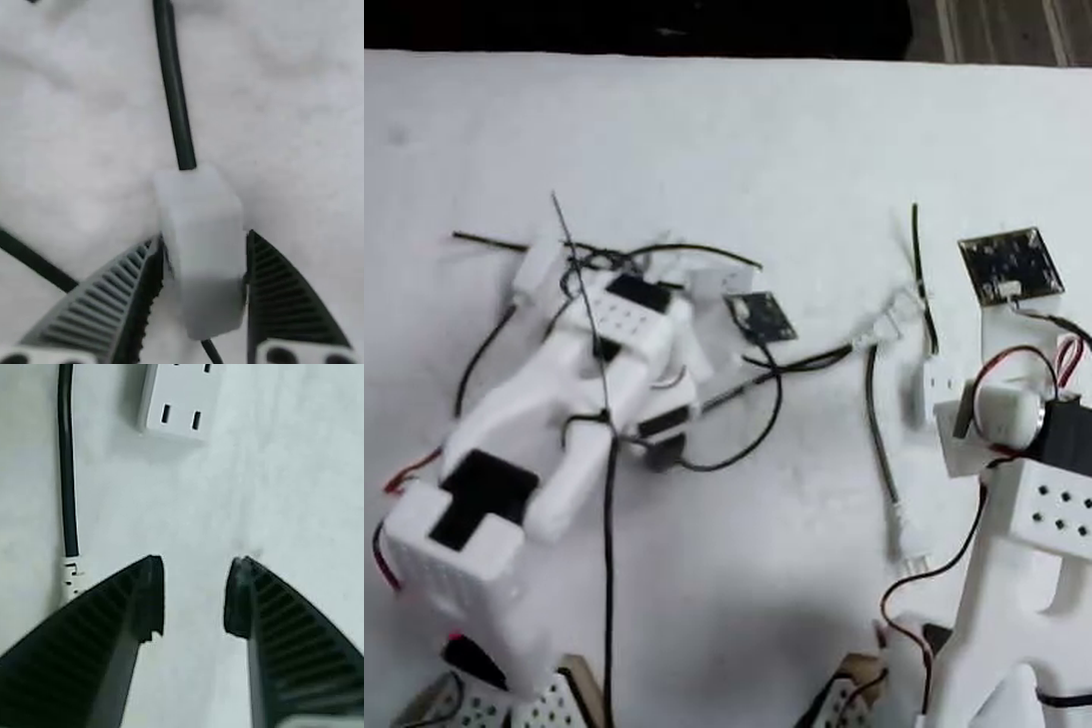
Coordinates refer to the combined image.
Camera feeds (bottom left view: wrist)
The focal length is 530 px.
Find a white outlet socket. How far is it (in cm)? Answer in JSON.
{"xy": [181, 371], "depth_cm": 19.7}
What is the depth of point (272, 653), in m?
0.099
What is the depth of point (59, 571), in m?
0.220
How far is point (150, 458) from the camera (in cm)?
22.0
